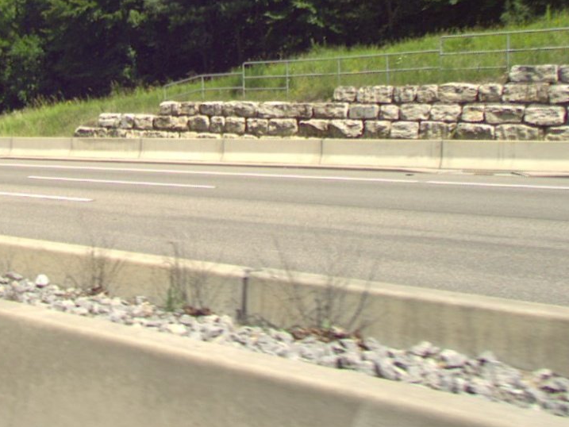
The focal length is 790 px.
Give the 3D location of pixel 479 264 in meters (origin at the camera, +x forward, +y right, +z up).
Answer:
(9.00, 1.93, -0.48)

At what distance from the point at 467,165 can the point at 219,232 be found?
43.7 ft

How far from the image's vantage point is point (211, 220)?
1224 centimetres

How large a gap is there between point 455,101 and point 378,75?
15.6 ft

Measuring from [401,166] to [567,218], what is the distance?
10.8 metres

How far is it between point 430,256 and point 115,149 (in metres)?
21.0

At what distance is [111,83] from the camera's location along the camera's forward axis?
42.0 metres

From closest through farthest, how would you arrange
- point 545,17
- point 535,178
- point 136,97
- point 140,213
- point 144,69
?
point 140,213 < point 535,178 < point 545,17 < point 136,97 < point 144,69

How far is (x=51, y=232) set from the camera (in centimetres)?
1051

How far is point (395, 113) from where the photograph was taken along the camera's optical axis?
27.6 metres

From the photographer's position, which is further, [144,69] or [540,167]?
[144,69]

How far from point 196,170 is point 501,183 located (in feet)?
30.0

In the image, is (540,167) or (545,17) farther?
(545,17)

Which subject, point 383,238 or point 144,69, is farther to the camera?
point 144,69

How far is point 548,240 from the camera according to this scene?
10634 millimetres

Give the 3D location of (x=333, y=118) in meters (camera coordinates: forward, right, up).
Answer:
(28.59, 1.63, 3.21)

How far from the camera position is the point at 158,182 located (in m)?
19.7

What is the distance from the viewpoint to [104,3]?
40.7 metres

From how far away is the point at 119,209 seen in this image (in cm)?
1345

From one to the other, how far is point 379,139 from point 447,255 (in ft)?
61.8

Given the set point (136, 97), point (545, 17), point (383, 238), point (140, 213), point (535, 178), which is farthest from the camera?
point (136, 97)

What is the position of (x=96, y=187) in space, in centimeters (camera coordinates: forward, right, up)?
(1821, -435, 54)

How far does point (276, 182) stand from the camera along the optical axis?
19.5 metres
